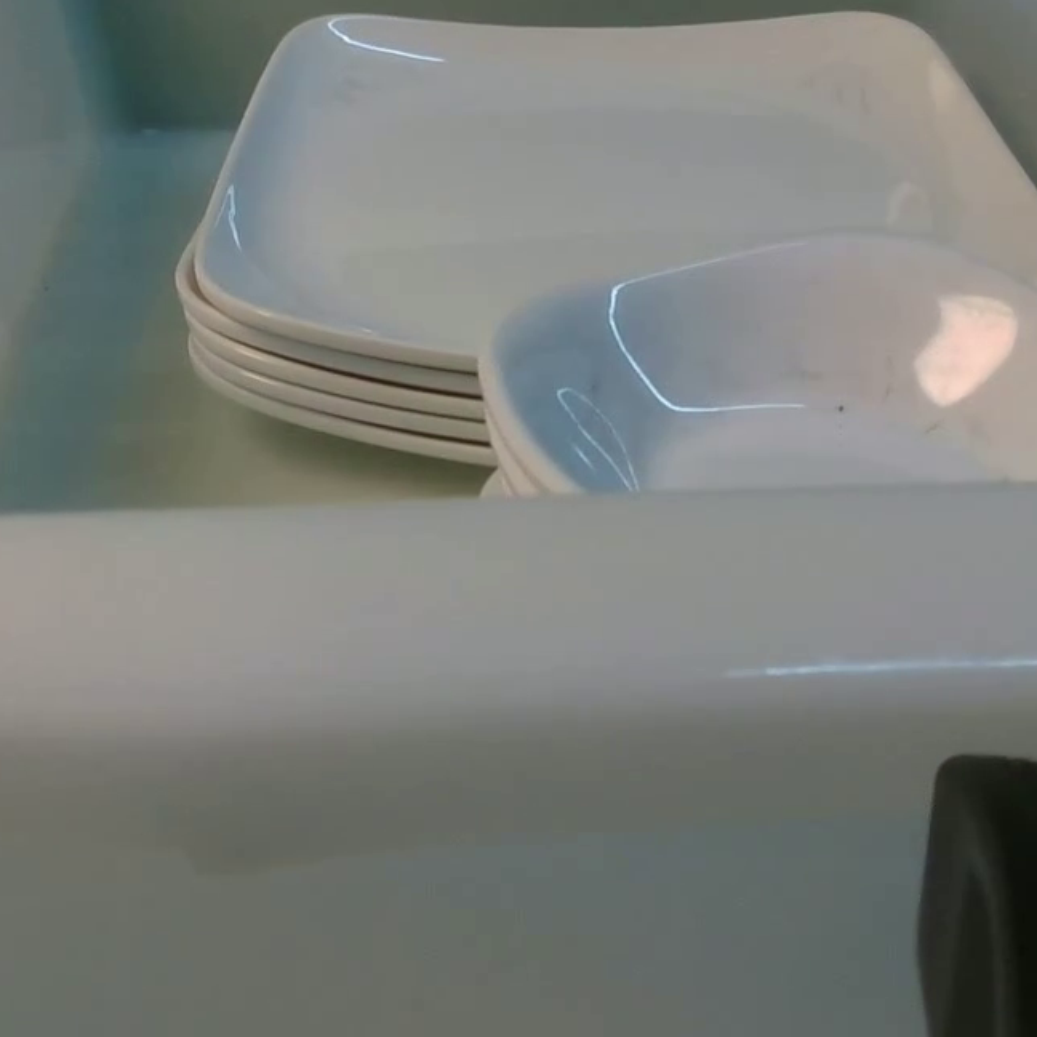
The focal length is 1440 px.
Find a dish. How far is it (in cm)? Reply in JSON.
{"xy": [476, 167], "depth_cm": 47.0}
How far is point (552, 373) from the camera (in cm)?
28.5
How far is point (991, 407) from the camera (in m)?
0.293
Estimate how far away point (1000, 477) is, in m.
0.285
